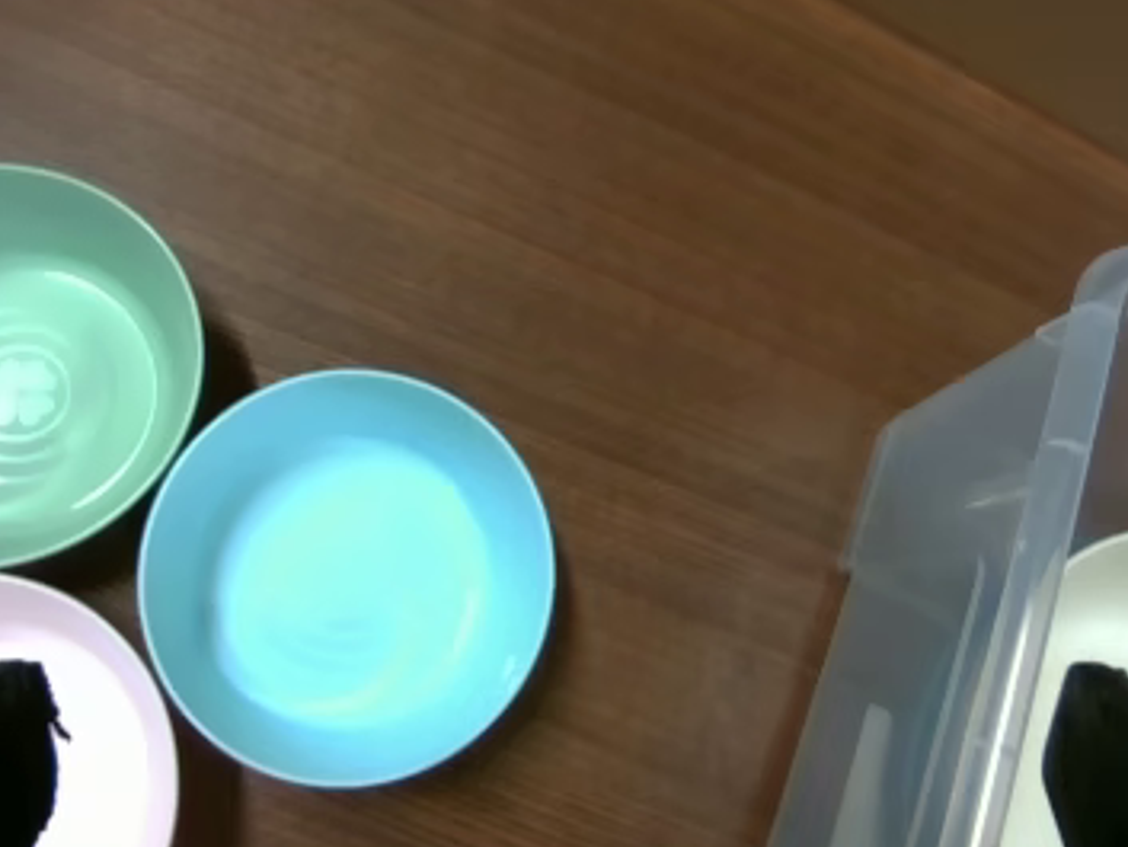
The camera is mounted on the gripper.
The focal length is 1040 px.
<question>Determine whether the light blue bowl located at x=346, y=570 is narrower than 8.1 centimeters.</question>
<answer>no</answer>
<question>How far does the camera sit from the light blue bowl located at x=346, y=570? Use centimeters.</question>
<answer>34.7</answer>
